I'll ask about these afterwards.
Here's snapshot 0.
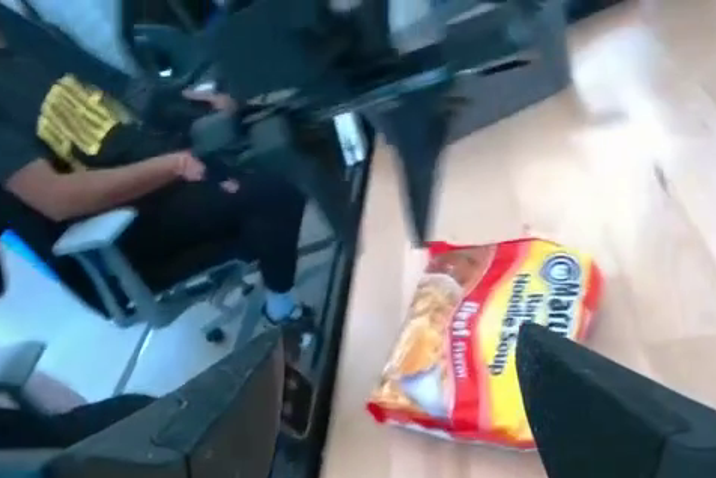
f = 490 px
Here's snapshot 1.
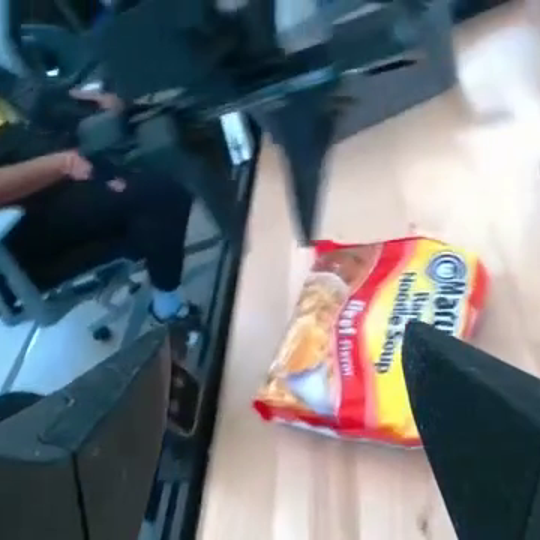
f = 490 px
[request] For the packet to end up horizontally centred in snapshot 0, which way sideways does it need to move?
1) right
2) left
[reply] 2) left
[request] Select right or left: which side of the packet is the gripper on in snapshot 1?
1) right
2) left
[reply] 2) left
